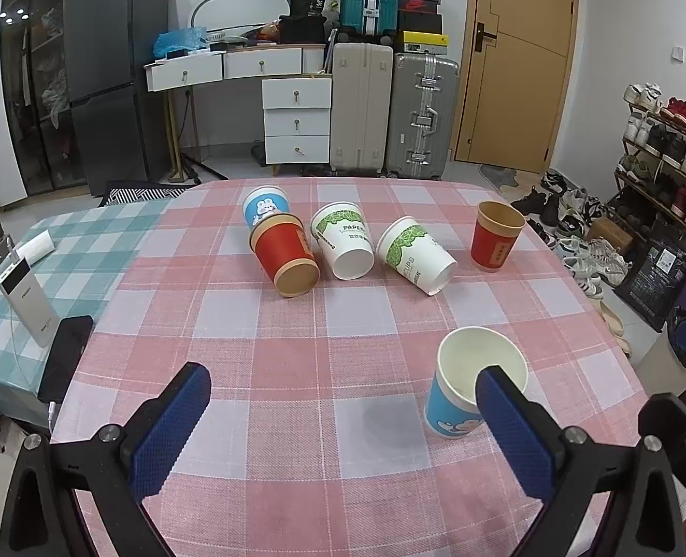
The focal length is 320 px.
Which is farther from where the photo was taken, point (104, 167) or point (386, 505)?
point (104, 167)

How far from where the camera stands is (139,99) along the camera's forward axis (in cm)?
127.5

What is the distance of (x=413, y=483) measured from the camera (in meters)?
0.217

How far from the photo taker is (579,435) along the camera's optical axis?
61 millimetres

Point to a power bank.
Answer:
(26,301)

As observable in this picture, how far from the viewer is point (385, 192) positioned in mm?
610

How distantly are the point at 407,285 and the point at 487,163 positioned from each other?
7.670ft

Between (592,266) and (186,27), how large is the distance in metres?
2.593

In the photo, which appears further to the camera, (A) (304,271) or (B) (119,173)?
(B) (119,173)

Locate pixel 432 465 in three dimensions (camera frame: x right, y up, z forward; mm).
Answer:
(75, -158, 229)

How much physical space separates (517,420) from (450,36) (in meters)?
2.357

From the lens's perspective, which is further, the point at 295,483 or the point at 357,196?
the point at 357,196

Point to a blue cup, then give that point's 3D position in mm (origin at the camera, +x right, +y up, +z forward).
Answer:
[265, 204], at (-107, 102, 422)

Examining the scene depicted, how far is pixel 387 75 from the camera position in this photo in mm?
1364

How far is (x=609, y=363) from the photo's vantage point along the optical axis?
0.301m

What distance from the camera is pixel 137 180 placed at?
156.1 cm

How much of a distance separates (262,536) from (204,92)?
7.348ft

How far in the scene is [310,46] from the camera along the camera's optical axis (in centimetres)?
128.3

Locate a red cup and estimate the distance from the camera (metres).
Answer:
(286, 258), 0.347 metres

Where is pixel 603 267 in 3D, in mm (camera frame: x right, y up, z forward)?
(1273, 52, 1172)

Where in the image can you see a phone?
(66, 353)
